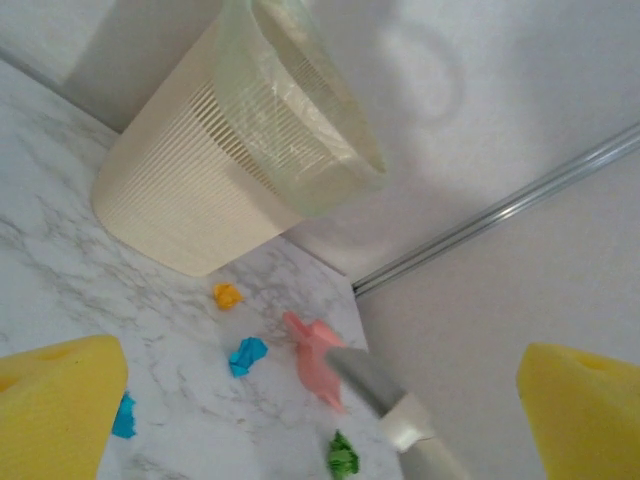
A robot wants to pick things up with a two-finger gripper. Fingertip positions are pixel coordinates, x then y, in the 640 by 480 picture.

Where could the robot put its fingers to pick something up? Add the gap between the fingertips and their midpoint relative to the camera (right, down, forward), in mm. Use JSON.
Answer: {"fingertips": [[228, 342], [254, 373]], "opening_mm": 59, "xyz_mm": [-107, 166, 542]}

